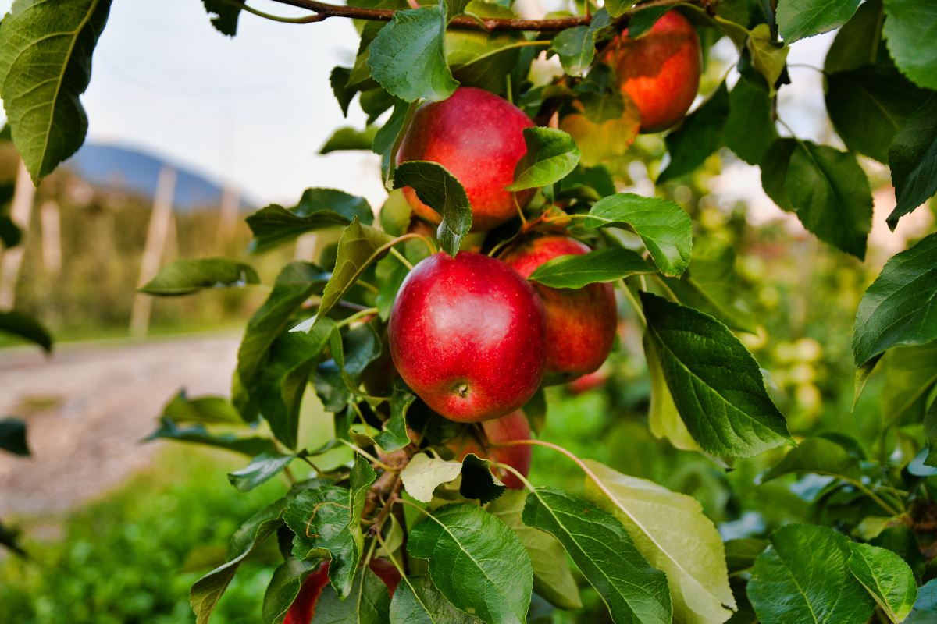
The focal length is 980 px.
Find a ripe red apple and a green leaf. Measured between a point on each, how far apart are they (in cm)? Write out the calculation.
Ripe red apple: pixel (468, 336), depth ≈ 44.1 cm
Green leaf: pixel (708, 384), depth ≈ 44.3 cm
Offset across the image ≈ 11.0 cm
Depth offset = 44.3 - 44.1 = 0.2 cm
Straight-line distance = √(offset across the image² + depth offset²) = √(11.0² + 0.2²) = 11.0 cm
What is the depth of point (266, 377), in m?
0.465
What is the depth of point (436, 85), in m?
0.436
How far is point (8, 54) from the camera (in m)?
0.442
